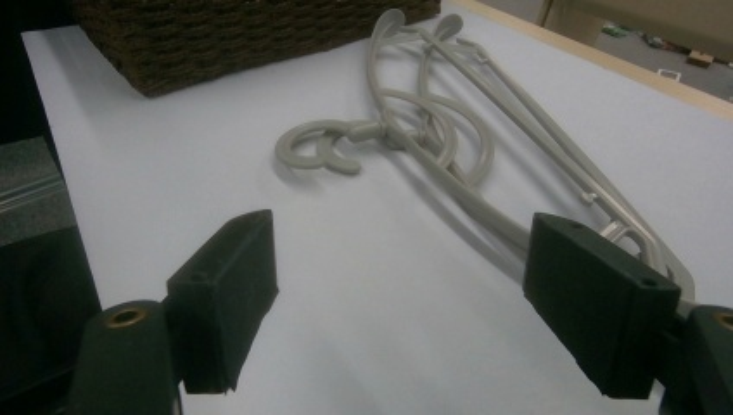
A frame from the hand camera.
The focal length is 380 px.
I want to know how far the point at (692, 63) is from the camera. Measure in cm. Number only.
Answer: 194.0
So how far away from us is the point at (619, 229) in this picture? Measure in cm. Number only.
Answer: 22.4
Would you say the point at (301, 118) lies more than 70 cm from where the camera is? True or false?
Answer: False
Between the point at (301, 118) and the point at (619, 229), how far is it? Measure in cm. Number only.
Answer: 24.6
